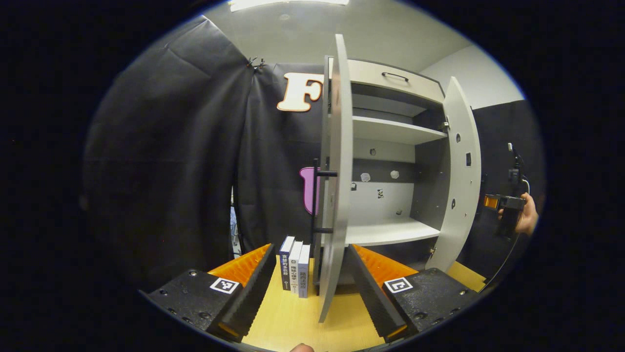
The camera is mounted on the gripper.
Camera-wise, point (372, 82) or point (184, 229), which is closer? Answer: Point (184, 229).
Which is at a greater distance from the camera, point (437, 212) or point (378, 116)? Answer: Point (378, 116).
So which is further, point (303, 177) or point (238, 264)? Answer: Point (303, 177).
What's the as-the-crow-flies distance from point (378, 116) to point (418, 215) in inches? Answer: 24.0 in.
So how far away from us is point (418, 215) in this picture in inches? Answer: 24.9 in.
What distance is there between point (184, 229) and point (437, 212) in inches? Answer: 37.6 in.
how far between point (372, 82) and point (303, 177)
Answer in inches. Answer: 23.9 in.
